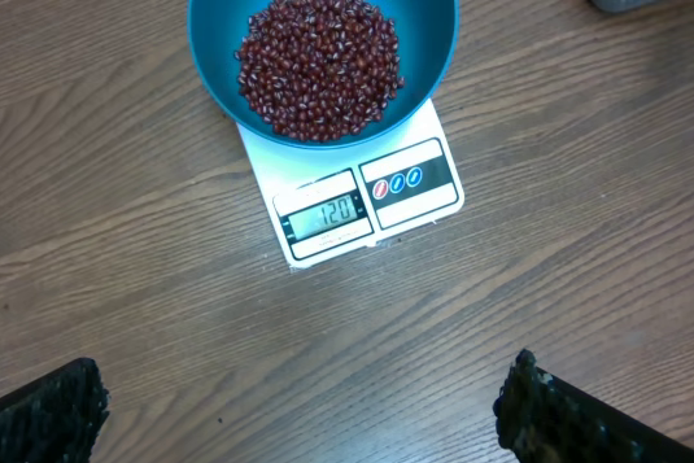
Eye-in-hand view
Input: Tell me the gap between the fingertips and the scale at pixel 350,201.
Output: Approximately 25.2 cm.
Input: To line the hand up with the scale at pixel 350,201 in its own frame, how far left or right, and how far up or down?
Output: 3.3 cm to the right / 5.3 cm down.
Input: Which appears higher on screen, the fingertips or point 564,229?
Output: Point 564,229.
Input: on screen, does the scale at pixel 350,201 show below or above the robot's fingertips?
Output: Above.
